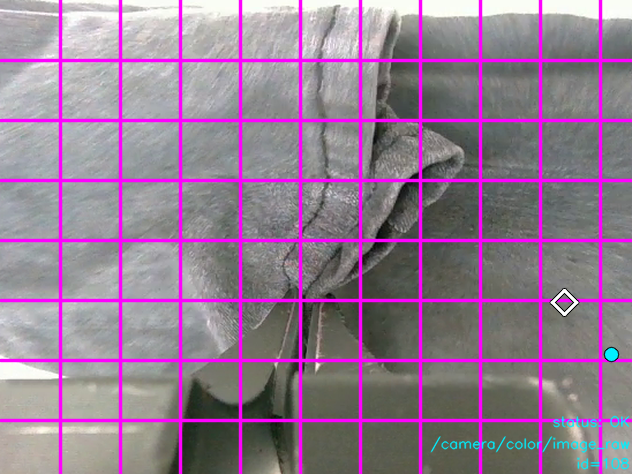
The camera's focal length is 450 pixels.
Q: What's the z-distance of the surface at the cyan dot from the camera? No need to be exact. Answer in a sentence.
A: From where the picture was taken, the surface at the cyan dot is about 17 cm away.
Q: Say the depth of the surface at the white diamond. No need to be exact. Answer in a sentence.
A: The surface at the white diamond lies at roughly 17 cm from the camera.
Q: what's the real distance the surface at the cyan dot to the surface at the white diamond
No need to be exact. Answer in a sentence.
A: Between the surface at the cyan dot and the surface at the white diamond, the distance is 3 cm.
